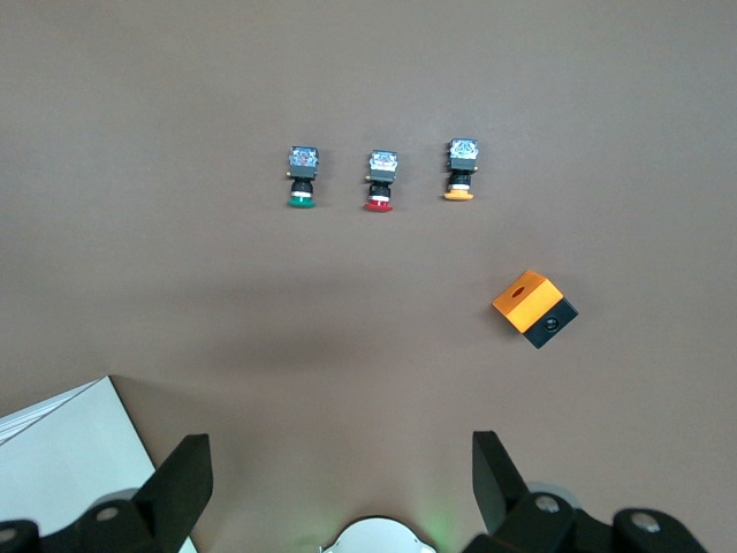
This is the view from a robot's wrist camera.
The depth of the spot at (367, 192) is 25 in.
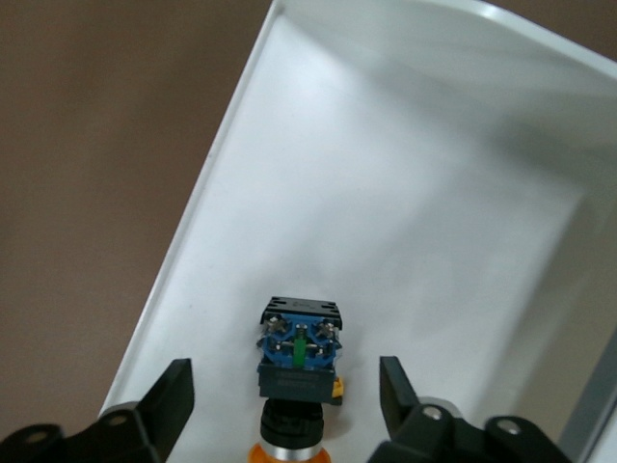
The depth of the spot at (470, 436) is 4 in.
